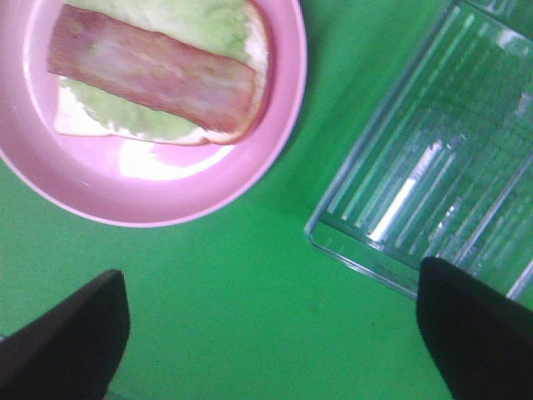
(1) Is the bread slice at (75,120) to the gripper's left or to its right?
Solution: left
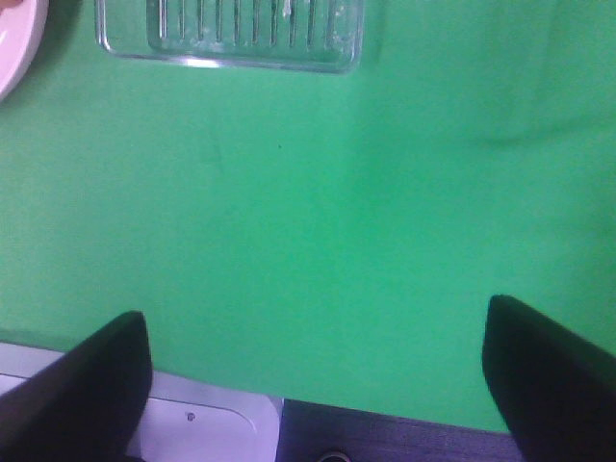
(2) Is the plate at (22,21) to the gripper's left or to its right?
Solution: left
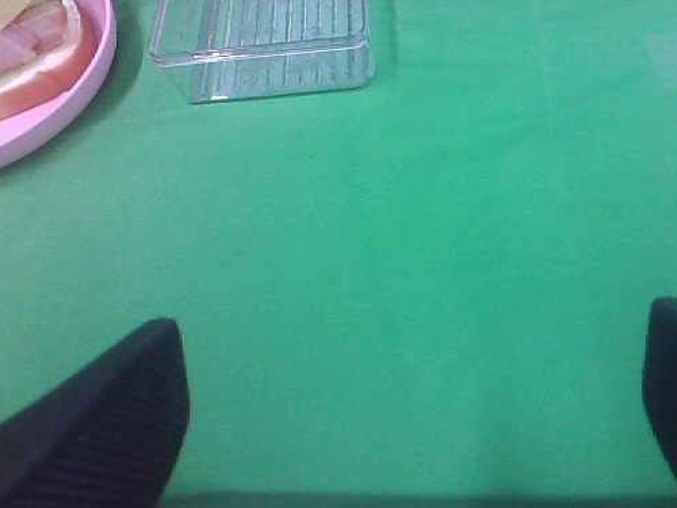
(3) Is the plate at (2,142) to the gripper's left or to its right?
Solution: left
